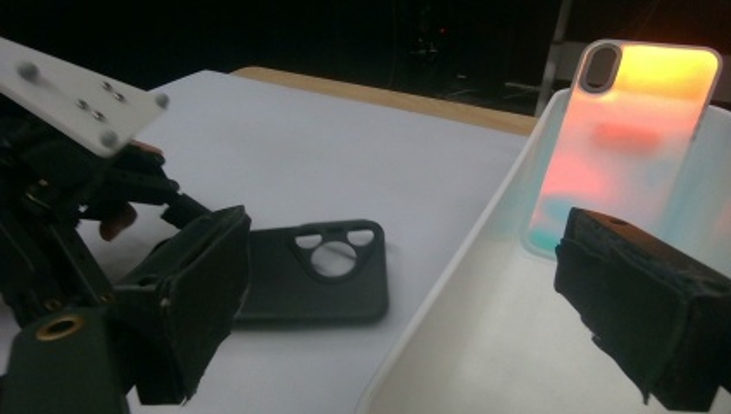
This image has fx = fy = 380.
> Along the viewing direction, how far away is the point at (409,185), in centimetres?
Around 34.3 cm
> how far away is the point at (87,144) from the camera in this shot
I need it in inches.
Around 6.4 in
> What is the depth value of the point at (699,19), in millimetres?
Around 1335 mm
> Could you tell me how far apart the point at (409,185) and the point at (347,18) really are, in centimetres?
Around 140.8 cm
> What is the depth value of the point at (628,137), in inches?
Around 9.5 in
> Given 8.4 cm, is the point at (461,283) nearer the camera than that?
No
